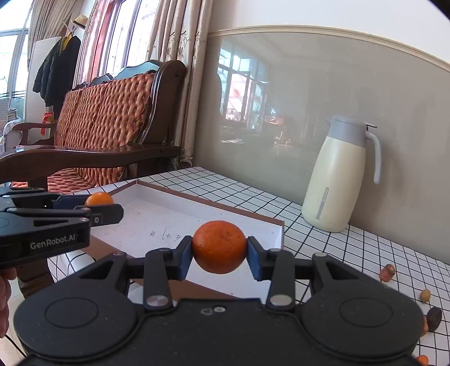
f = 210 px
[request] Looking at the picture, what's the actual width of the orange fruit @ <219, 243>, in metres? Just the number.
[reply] 0.03
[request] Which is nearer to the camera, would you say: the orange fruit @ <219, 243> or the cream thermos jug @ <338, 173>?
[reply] orange fruit
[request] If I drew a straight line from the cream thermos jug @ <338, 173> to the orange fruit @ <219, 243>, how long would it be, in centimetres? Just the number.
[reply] 40
